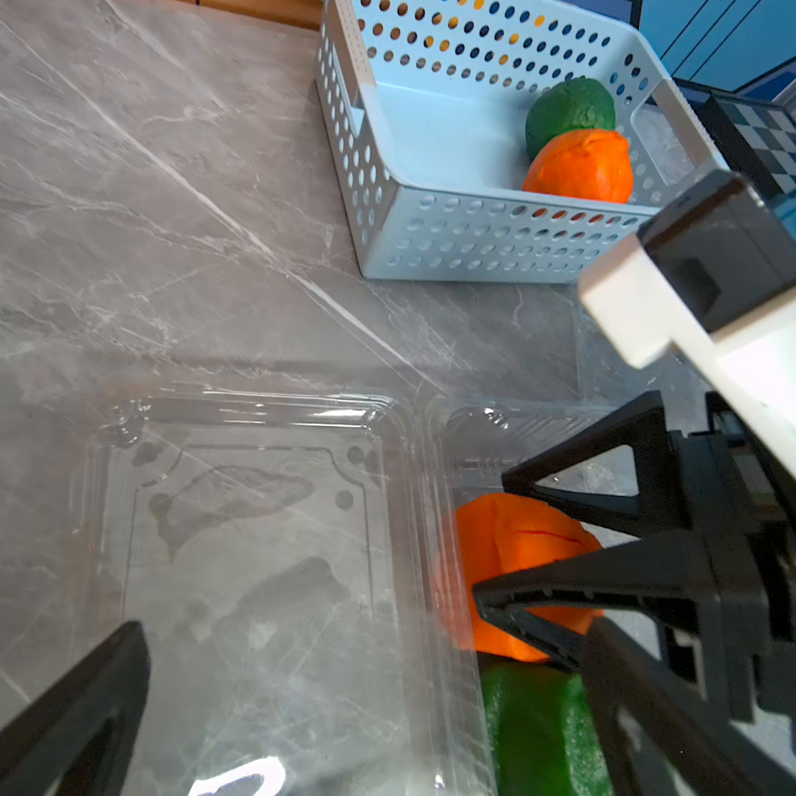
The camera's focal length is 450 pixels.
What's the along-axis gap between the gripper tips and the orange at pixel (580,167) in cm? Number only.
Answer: 28.5
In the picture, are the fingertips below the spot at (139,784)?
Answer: no
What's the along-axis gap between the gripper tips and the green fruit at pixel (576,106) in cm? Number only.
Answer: 35.0
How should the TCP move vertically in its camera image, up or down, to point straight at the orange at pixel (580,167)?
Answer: up
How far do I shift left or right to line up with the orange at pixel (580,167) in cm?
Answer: 14.7 to the right
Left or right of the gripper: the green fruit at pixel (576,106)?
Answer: right
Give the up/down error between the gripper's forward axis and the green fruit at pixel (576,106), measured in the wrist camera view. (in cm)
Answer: 11.8 up
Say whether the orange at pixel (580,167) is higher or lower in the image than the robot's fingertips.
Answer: higher
